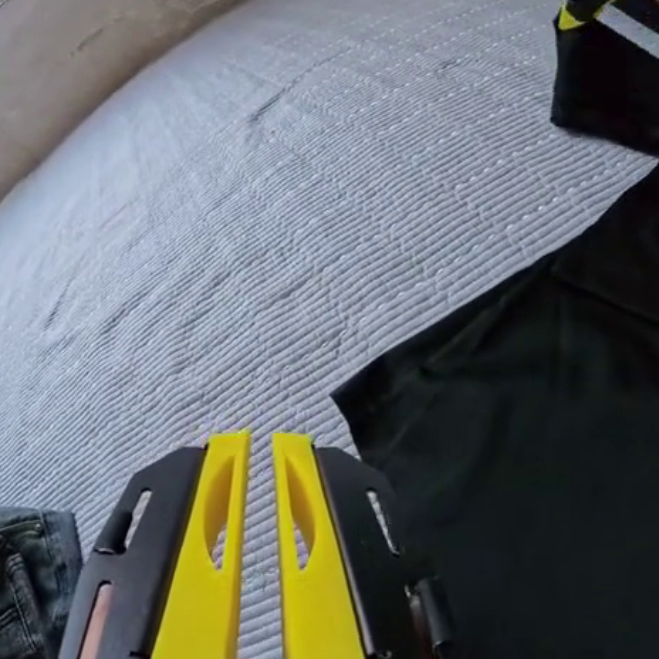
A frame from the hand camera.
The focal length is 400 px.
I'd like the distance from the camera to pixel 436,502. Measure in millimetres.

about 243 millimetres

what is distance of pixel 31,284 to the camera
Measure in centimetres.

about 73.3 centimetres

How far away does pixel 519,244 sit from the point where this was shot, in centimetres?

about 33.5 centimetres

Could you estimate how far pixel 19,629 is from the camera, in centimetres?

about 22.0 centimetres

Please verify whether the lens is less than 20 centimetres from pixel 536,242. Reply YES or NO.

NO

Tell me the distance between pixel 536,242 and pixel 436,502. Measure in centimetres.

about 23.5 centimetres

